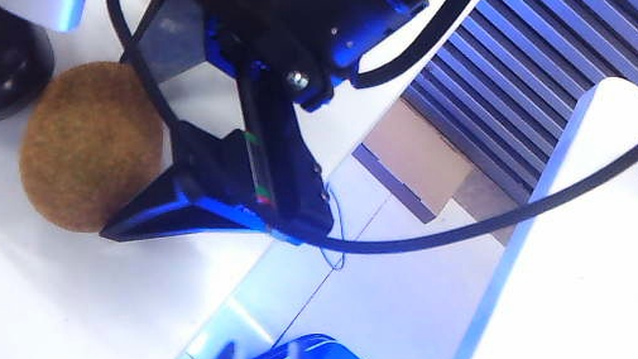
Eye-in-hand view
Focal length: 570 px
1. Quick sanity check: is the kiwi near (89, 148) closer than 200 millimeters to the end effector tips? Reply YES or NO.
YES
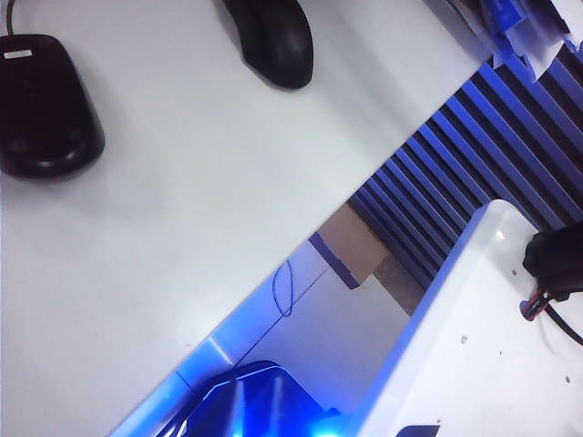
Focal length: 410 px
2. Quick sanity check: is the upside-down mouse near (41, 104) closer than 400 millimeters to the end effector tips? Reply YES or NO.
YES
